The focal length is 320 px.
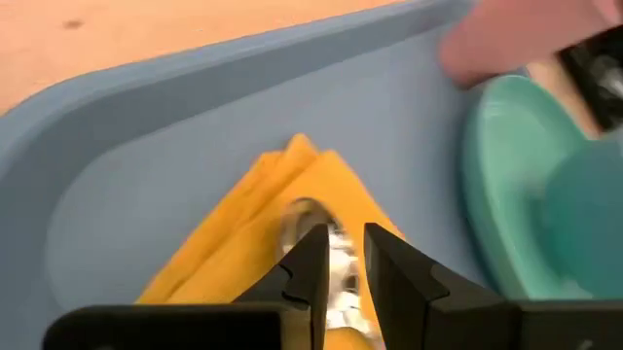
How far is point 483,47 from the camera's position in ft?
0.81

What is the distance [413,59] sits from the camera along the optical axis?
0.27 meters

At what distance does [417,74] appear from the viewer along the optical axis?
264mm

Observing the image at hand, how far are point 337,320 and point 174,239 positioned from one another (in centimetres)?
7.6

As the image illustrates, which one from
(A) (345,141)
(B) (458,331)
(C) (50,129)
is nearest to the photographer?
(B) (458,331)

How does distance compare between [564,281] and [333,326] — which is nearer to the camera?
[333,326]

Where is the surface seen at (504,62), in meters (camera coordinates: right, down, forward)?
(0.151, -0.092, 0.247)

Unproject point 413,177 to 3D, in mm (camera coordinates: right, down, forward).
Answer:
(69, -1, 220)

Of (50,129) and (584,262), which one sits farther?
(584,262)

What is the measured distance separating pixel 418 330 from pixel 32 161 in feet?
0.40

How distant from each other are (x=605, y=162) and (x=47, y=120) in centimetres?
31.4

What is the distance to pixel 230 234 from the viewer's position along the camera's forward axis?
0.427 ft

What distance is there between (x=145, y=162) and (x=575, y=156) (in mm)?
305

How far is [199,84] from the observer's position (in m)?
0.14

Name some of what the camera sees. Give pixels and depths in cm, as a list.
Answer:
- metal spoon (304,216): 13.9 cm
- folded yellow napkin (243,224): 13.3 cm

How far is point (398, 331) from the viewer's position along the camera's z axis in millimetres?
74

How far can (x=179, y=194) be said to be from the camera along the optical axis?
0.13 m

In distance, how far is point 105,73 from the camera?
0.360 feet
